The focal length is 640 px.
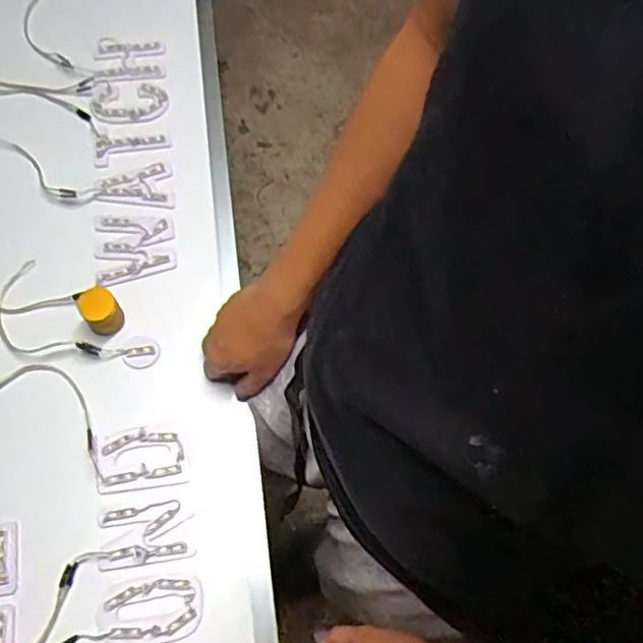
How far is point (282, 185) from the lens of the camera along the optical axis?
1628 millimetres

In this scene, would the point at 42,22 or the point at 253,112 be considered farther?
the point at 253,112

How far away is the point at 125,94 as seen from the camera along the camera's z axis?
0.719 metres

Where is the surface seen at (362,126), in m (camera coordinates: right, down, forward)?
(0.028, -0.130, 0.425)

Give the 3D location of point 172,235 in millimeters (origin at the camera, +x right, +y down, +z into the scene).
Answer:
(-153, -88, 654)

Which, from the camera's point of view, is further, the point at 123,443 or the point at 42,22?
the point at 42,22

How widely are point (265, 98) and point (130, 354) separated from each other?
1.266 meters

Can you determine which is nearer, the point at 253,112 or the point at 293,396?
the point at 293,396

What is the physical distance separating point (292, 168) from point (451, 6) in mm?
1304

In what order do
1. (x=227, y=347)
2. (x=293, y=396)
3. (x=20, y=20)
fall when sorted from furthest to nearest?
1. (x=20, y=20)
2. (x=227, y=347)
3. (x=293, y=396)

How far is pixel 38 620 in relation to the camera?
513 mm

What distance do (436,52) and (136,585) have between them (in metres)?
0.464

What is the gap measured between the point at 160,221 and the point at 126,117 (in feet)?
0.458

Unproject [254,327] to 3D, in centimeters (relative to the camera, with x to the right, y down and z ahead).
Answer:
(-5.4, 0.5, 51.8)

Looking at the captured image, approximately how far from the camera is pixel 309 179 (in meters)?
1.679

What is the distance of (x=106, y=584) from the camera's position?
20.64 inches

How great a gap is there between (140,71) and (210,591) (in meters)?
0.563

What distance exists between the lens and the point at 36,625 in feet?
1.679

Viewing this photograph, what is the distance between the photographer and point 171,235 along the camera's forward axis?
2.147 feet

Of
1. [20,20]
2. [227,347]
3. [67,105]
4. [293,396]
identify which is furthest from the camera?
[20,20]

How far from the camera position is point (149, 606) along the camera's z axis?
1.709 ft

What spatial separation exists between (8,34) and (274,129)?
89.8cm

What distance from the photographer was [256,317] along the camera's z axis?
514 millimetres
